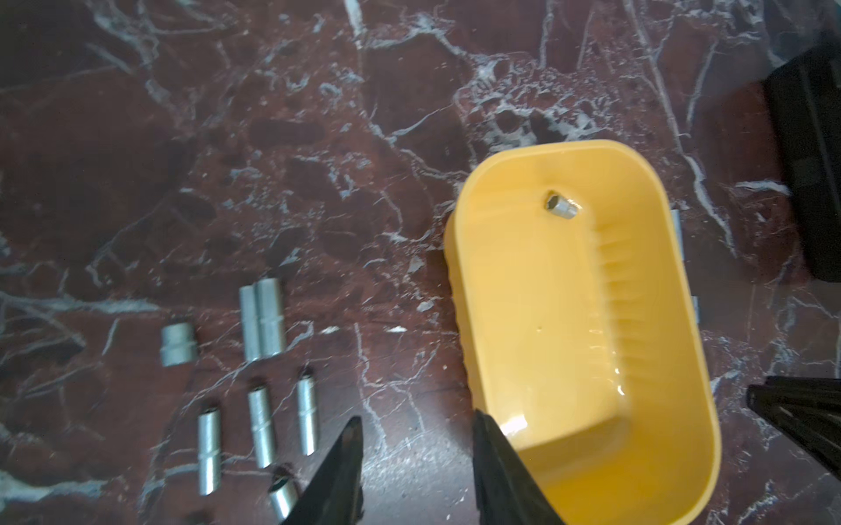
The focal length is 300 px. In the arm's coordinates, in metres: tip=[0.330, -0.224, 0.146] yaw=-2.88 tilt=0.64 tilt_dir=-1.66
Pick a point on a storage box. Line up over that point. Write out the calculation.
Storage box: at (545, 317)
Where the gripper would land: (375, 355)
Error right in the picture ≈ 0.142 m
Error up in the picture ≈ 0.025 m
Picture right, in the arm's axes = (cos(yaw), sin(yaw)) = (cos(-2.88), sin(-2.88)) = (-0.966, -0.259)
Picture up, in the arm's axes = (-sin(yaw), cos(yaw)) = (0.259, -0.966)
Move = error right × picture right + error up × picture up = 0.142 × (-0.966, -0.259) + 0.025 × (0.259, -0.966) = (-0.131, -0.061) m
Target = tip + move = (0.330, -0.224) + (-0.131, -0.061) = (0.199, -0.285) m
Distance to move = √((-0.131)² + (-0.061)²) = 0.145 m
Lined up already (within 0.02 m)? 0.145 ≥ 0.02, so no
